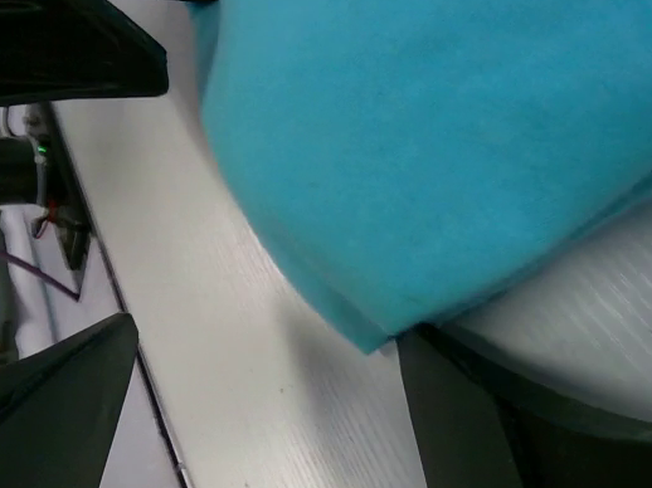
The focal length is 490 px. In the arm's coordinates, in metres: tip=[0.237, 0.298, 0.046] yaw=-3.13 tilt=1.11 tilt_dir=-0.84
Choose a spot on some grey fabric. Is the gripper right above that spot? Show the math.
Grey fabric: at (597, 328)
Spot straight below the gripper: (352, 309)
Gap right in the picture ~ 0.077 m
Gap up in the picture ~ 0.010 m (as if seen from straight overhead; perspective puts the point's pixel below the landing spot)
Picture right, in the arm's axes = (cos(yaw), sin(yaw)) = (cos(-3.13), sin(-3.13)) = (-1.000, -0.012)
Picture up, in the arm's axes = (-sin(yaw), cos(yaw)) = (0.012, -1.000)
Move = gap right * picture right + gap up * picture up = 0.077 * (-1.000, -0.012) + 0.010 * (0.012, -1.000) = (-0.077, -0.011) m
New position = tip + move = (0.237, 0.298) + (-0.077, -0.011) = (0.160, 0.287) m
Distance to move = sqrt((-0.077)**2 + (-0.011)**2) = 0.078 m
Lined up (within 0.02 m)? 0.078 >= 0.02, so no
